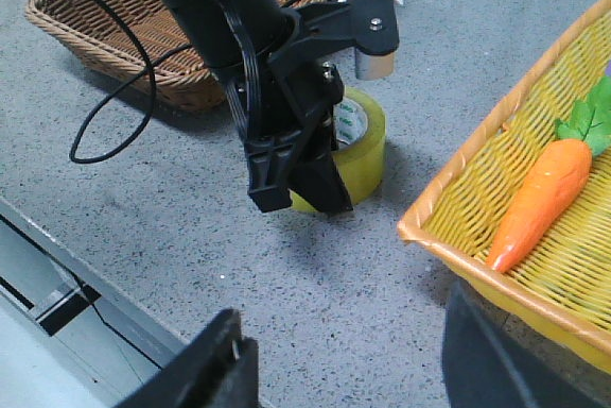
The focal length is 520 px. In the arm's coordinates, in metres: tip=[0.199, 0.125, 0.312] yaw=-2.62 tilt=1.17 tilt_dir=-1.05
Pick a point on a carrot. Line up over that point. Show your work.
Carrot: pixel (541, 197)
Where the gripper would land: below the image
Error right in the image ≈ 0.138 m
Error up in the image ≈ 0.206 m
Image right, in the arm's axes = (cos(yaw), sin(yaw)) = (cos(-2.62), sin(-2.62)) = (-0.867, -0.498)
Image up, in the arm's axes = (-sin(yaw), cos(yaw)) = (0.498, -0.867)
Move = error right * image right + error up * image up = 0.138 * (-0.867, -0.498) + 0.206 * (0.498, -0.867) = (-0.017, -0.247) m
New position = tip + move = (0.199, 0.125) + (-0.017, -0.247) = (0.182, -0.122) m
Length of the move = sqrt((-0.017)^2 + (-0.247)^2) = 0.248 m
Already lined up (within 0.02 m)? 0.248 >= 0.02, so no
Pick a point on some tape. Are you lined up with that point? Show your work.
Tape: pixel (366, 153)
Where the gripper would land: below the image
Error right in the image ≈ 0.016 m
Error up in the image ≈ 0.241 m
Image right, in the arm's axes = (cos(yaw), sin(yaw)) = (cos(-2.62), sin(-2.62)) = (-0.867, -0.498)
Image up, in the arm's axes = (-sin(yaw), cos(yaw)) = (0.498, -0.867)
Move = error right * image right + error up * image up = 0.016 * (-0.867, -0.498) + 0.241 * (0.498, -0.867) = (0.106, -0.217) m
New position = tip + move = (0.199, 0.125) + (0.106, -0.217) = (0.305, -0.092) m
Length of the move = sqrt(0.106^2 + (-0.217)^2) = 0.242 m
Lined up (within 0.02 m)? 0.242 >= 0.02, so no
